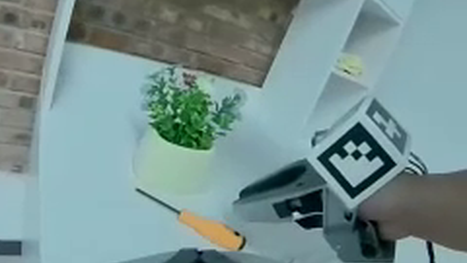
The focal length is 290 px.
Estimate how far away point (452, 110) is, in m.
0.91
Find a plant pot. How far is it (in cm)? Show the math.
Pixel: (166, 168)
Edges: (135, 154), (206, 180)
Apparent size = √((206 − 135)² + (180 − 154)²) = 76 px
Actual size ≈ 11.9 cm
Depth = focal length × actual size ÷ apparent size = 290 × 11.9 ÷ 76 = 45.4 cm
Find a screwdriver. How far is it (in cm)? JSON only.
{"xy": [218, 234], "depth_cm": 37.1}
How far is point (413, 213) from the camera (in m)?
0.23
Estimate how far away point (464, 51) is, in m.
0.89
